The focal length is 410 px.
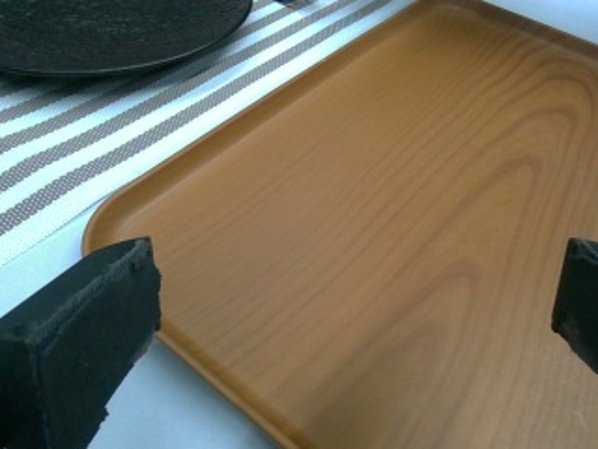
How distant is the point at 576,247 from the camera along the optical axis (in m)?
0.078

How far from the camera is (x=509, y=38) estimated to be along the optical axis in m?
0.331

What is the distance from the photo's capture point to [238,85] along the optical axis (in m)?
0.266

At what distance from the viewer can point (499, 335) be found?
0.165 m

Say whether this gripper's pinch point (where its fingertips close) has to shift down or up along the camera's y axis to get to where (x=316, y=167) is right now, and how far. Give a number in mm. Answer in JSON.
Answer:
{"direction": "up", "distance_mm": 38}

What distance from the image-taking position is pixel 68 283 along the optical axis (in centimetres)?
6.9

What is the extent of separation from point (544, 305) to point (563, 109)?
0.555ft

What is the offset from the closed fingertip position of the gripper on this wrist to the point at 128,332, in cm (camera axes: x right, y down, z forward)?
(-4.7, 1.2, -3.7)

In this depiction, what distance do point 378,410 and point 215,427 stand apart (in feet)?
0.188

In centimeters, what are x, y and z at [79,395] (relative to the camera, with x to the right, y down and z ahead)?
(-3.4, 2.7, 6.4)

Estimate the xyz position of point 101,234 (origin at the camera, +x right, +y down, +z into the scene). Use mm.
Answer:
(-84, 4, 178)

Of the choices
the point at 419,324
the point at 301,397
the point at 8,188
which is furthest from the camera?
the point at 8,188

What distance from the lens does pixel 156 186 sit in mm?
197

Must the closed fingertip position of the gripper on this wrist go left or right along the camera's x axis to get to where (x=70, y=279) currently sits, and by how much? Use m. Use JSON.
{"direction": "left", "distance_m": 0.054}

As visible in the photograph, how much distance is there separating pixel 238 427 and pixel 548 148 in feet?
0.774

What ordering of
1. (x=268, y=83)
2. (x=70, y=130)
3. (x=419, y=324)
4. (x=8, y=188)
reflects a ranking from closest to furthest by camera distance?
(x=419, y=324) → (x=8, y=188) → (x=70, y=130) → (x=268, y=83)

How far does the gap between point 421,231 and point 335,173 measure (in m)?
0.055

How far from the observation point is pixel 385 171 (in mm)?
221

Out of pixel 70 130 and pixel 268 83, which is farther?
pixel 268 83

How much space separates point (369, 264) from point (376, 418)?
65 millimetres

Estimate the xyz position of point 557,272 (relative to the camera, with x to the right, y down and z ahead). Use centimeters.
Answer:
(12.4, 2.3, 18.7)

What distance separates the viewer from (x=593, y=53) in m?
0.317

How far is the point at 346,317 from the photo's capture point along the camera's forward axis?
16.6cm

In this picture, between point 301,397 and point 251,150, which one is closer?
point 301,397

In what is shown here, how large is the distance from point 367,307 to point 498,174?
0.395 feet

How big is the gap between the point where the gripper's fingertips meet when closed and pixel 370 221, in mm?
88

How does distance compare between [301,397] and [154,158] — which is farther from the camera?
[154,158]
